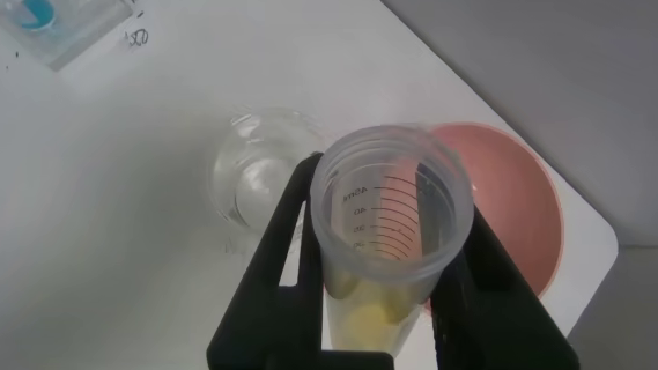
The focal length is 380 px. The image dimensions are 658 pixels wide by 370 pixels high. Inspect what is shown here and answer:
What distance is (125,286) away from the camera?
294 millimetres

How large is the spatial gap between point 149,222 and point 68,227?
5.9 centimetres

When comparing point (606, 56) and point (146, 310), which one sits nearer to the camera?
point (606, 56)

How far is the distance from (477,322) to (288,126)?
283 millimetres

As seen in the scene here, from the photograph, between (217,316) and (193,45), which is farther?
(193,45)

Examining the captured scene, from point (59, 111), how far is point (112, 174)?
0.066 metres

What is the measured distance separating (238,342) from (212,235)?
0.839 feet

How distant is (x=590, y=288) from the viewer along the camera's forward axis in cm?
36.1

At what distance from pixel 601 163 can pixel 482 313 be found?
13.10 inches

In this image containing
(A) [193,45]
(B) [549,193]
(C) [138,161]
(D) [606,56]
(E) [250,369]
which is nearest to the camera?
(E) [250,369]

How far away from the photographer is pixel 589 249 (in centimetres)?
36.7

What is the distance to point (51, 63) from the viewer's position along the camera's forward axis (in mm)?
311

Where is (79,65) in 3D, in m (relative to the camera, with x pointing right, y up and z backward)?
(-0.207, 0.099, -0.315)

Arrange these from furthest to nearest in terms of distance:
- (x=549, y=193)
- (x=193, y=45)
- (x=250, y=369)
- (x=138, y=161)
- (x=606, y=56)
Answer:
1. (x=193, y=45)
2. (x=138, y=161)
3. (x=549, y=193)
4. (x=606, y=56)
5. (x=250, y=369)

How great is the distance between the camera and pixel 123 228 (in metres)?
0.300

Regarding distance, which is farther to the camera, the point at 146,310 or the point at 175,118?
the point at 175,118

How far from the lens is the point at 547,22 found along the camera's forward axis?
0.265 meters

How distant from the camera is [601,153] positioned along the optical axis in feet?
1.036

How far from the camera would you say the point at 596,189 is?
352mm

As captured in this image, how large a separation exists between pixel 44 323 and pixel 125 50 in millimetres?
224

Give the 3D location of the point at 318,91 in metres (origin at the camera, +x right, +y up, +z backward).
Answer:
(-0.009, 0.085, -0.345)

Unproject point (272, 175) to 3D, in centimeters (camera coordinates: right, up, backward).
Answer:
(-4.8, 0.8, -32.3)

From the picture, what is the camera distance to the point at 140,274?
0.973 ft
